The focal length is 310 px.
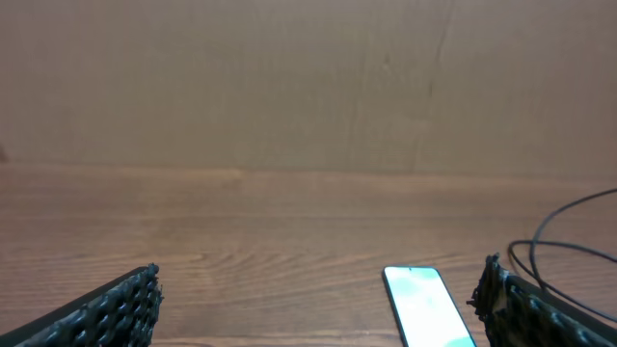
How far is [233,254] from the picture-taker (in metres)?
0.430

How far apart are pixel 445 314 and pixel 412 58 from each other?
1.442 ft

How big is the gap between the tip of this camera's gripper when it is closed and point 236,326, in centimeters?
28.5

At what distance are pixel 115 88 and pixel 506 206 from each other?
0.758 metres

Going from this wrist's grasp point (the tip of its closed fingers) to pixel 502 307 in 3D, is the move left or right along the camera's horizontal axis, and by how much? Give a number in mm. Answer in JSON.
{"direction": "right", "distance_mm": 53}

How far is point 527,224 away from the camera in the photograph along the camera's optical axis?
21.63 inches

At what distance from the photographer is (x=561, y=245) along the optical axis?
50.0 cm

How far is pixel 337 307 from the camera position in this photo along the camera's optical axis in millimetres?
367

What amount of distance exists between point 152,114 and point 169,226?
0.236 meters

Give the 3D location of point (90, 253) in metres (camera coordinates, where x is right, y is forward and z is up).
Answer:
(-0.291, 0.411, -0.106)

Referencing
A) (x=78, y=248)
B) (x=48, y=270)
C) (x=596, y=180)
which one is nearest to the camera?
(x=48, y=270)

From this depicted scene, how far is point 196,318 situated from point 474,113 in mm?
623

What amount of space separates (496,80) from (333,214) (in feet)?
1.395

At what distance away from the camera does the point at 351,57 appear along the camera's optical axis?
57.1 centimetres

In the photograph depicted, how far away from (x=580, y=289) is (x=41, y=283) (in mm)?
684

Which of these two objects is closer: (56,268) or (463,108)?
(56,268)

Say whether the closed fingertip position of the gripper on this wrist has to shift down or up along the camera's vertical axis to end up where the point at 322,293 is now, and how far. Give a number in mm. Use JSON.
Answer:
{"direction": "down", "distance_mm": 113}

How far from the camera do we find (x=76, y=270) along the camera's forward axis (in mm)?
385

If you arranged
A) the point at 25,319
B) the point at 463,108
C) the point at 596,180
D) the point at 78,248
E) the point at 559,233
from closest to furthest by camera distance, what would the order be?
the point at 25,319
the point at 78,248
the point at 559,233
the point at 463,108
the point at 596,180

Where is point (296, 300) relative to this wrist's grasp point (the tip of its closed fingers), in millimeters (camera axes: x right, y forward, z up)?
(-14, 277, -116)

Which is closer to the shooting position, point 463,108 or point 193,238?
point 193,238

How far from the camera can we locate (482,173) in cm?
71.1

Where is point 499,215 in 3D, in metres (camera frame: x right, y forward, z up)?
(0.346, 0.564, -0.075)

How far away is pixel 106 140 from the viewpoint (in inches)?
23.66

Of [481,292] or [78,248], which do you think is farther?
[78,248]

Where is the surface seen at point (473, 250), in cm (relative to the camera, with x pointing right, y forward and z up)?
(25.1, 47.6, -11.6)

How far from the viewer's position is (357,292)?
390 millimetres
